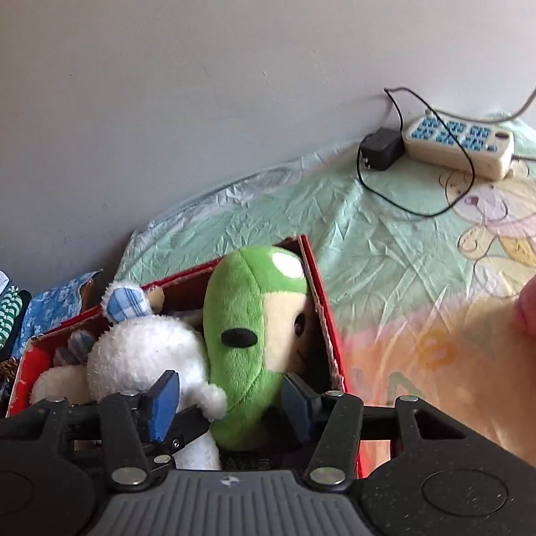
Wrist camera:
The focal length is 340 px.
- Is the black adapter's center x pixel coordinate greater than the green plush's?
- Yes.
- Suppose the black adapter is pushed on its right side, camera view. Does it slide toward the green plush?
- Yes.
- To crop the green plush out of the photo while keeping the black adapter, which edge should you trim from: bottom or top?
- Bottom.
